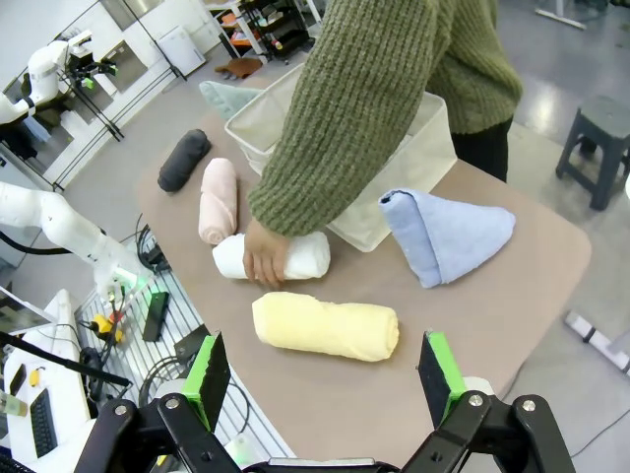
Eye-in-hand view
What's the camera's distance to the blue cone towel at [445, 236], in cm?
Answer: 48.2 centimetres
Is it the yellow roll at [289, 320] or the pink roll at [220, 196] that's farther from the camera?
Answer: the pink roll
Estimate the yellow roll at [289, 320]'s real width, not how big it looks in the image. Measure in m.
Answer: 0.077 metres
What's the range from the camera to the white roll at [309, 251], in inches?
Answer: 23.4 inches
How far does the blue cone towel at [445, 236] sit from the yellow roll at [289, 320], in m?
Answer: 0.264 metres
